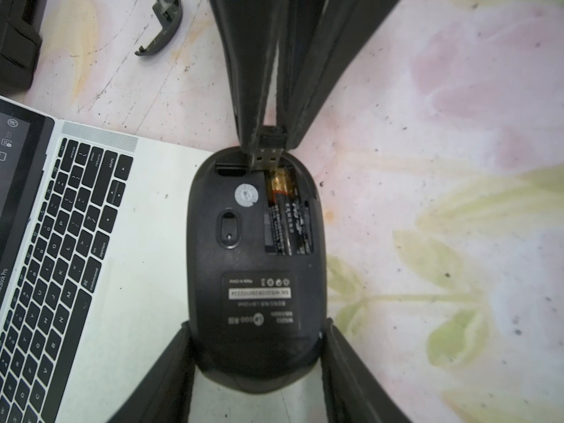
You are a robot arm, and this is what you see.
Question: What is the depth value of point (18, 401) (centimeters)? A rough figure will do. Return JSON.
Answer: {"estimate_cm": 17}

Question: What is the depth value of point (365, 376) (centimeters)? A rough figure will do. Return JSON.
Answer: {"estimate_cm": 7}

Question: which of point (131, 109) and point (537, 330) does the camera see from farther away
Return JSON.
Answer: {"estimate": "point (131, 109)"}

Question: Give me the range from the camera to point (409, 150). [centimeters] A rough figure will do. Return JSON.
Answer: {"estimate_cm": 12}

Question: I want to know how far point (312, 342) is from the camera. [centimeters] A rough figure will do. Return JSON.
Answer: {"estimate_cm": 8}

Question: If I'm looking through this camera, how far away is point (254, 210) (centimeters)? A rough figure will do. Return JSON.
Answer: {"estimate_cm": 9}

